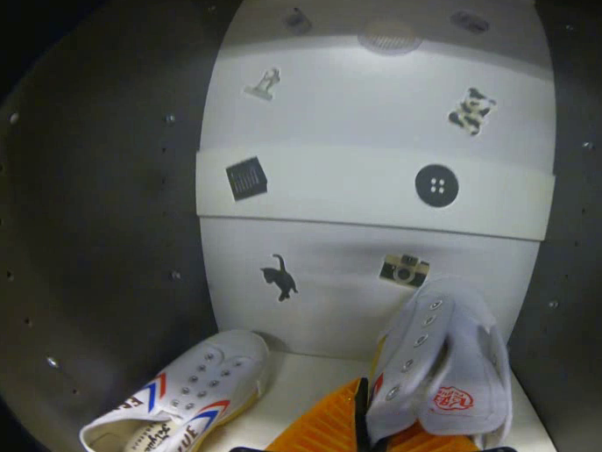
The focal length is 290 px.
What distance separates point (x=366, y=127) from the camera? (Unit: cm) The camera is 23.8 cm from point (x=366, y=127).
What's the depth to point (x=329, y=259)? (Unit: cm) Maybe 27.1 cm.
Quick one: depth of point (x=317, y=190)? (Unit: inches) 10.2 in from the camera.
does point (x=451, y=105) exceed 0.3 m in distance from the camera no
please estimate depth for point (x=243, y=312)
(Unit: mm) Somewhere near 312 mm.
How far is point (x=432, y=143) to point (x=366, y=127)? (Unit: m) Roughly 0.060 m.
